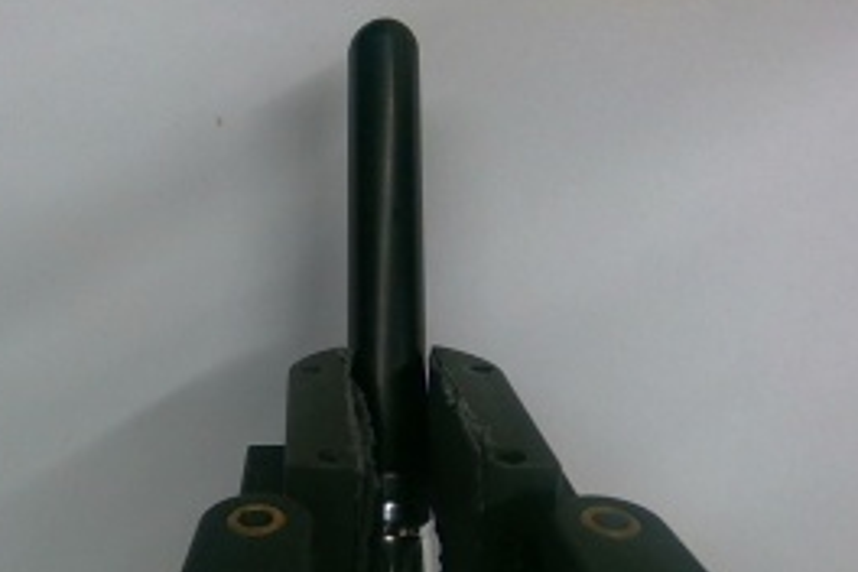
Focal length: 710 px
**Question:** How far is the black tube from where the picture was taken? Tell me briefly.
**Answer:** Looks like 3.7 inches.

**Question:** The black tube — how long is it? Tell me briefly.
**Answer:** Roughly 2.5 inches.

